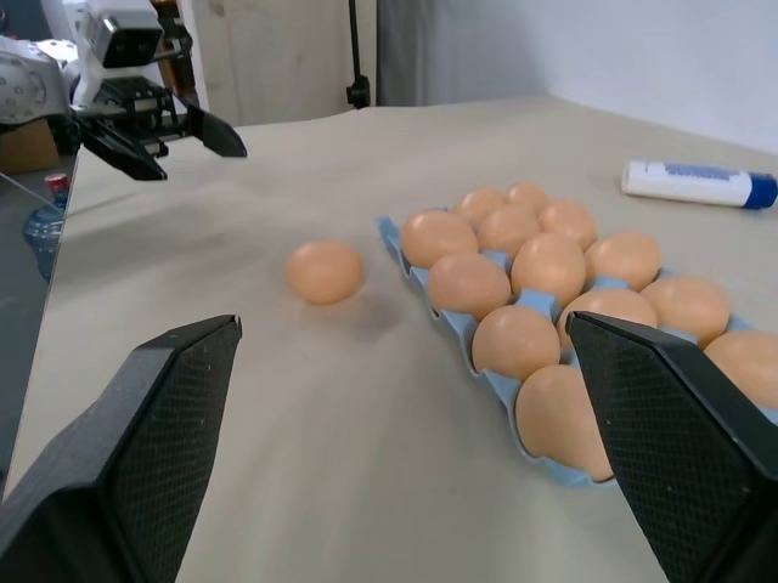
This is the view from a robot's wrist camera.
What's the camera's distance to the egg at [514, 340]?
About 0.229m.

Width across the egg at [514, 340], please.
About 0.040m.

